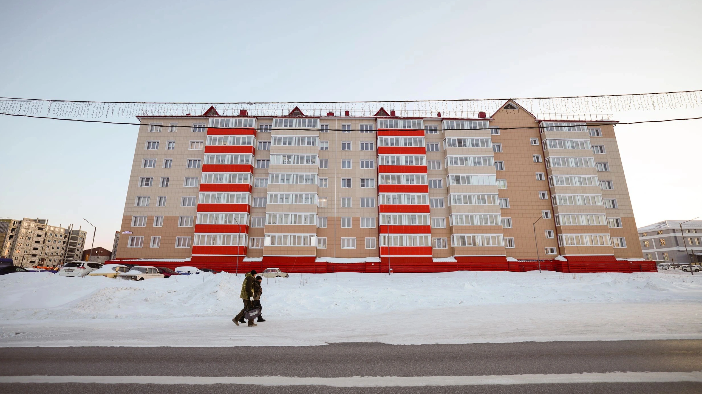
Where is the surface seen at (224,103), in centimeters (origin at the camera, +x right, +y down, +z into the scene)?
(-739, -548, 1833)

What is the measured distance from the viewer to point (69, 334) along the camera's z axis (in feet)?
32.1

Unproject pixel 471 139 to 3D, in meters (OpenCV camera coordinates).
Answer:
(17.87, -8.56, 46.47)

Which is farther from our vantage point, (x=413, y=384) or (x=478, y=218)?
(x=478, y=218)

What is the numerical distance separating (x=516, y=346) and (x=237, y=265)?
36.1 meters

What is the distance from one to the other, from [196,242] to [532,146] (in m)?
50.7

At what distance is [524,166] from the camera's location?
47.1 metres

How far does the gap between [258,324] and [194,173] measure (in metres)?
39.8

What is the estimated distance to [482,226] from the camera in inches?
1689

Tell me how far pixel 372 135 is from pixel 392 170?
7.02m

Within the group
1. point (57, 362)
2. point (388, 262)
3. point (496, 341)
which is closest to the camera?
point (57, 362)

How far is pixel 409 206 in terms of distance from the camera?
142 ft

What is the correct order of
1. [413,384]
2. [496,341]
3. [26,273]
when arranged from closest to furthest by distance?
1. [413,384]
2. [496,341]
3. [26,273]

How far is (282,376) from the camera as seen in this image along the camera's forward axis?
19.1 ft

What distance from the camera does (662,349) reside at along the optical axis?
743cm

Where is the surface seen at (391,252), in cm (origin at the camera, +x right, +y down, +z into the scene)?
(543, 738, 4166)

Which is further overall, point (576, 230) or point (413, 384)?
point (576, 230)

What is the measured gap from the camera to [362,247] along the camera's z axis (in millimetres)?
43375

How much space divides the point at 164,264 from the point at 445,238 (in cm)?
3772

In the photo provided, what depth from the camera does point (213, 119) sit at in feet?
152

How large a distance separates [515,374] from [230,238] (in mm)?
41033

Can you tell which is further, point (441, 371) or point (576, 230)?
point (576, 230)

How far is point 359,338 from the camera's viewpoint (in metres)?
9.49
